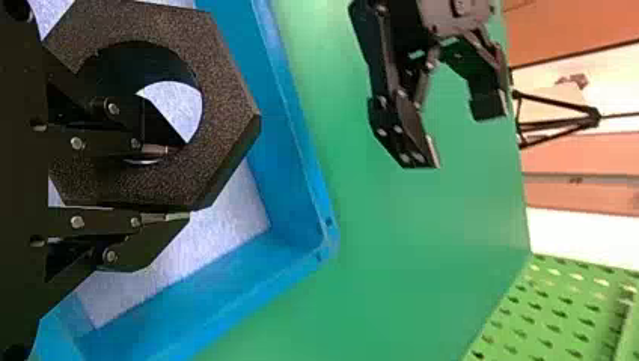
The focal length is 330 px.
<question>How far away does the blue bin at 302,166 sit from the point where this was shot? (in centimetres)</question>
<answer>30.2 cm</answer>
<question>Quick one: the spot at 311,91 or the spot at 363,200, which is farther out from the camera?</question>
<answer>the spot at 363,200</answer>
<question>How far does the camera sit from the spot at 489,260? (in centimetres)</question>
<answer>77.4 cm</answer>
